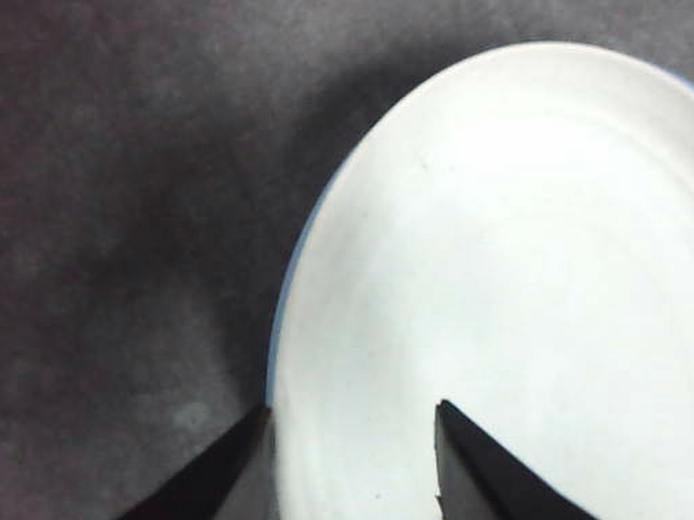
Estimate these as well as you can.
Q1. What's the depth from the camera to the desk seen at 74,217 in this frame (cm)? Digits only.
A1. 16.5

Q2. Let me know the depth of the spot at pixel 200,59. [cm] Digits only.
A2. 17.9

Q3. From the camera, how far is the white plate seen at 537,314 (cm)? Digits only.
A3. 19.6

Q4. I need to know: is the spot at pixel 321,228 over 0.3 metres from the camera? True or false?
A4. false

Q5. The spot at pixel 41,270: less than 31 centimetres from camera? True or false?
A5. true

